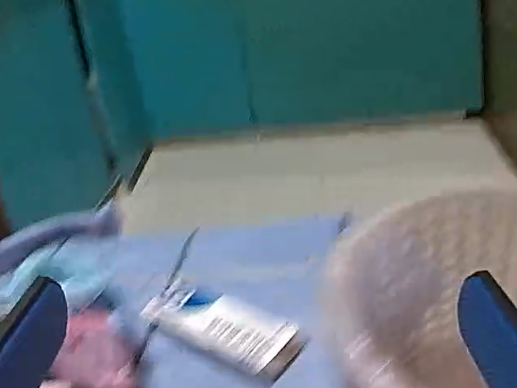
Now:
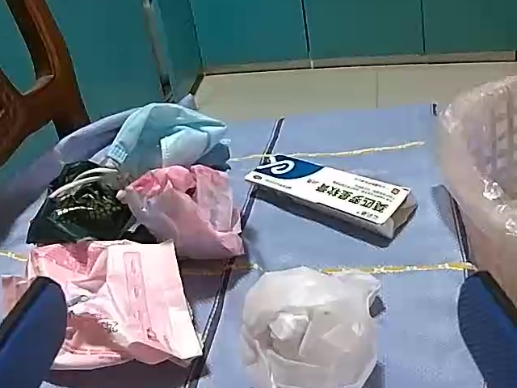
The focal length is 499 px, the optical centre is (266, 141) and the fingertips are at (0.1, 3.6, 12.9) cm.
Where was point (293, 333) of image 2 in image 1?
out of view
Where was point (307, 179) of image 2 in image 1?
[202, 310]
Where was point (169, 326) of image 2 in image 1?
out of view
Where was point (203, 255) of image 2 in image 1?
out of view
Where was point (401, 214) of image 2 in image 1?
[287, 353]
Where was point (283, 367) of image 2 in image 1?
out of view
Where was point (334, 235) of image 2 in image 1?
[221, 374]
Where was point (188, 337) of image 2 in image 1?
out of view
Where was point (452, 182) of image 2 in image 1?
[330, 332]
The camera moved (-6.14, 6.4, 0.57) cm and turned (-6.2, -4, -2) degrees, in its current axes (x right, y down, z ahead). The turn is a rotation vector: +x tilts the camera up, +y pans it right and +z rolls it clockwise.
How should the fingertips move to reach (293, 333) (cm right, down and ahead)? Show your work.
In image 1: out of view, so can't triangulate
Depth by eye ≈ 20.6 cm
Right of the camera ≈ 1.2 cm
Down from the camera ≈ 8.4 cm
Offset = (right, down, depth) - fingertips = (1.2, 8.4, 20.6) - (0.1, 3.6, 12.9) = (1.1, 4.8, 7.7) cm
Between the fingers? no
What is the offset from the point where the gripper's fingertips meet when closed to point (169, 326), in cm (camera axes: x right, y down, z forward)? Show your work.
In image 1: out of view, so can't triangulate
Depth by eye ≈ 26.4 cm
Right of the camera ≈ -5.5 cm
Down from the camera ≈ 10.4 cm
Offset = (right, down, depth) - fingertips = (-5.5, 10.4, 26.4) - (0.1, 3.6, 12.9) = (-5.6, 6.8, 13.5) cm
Between the fingers? no
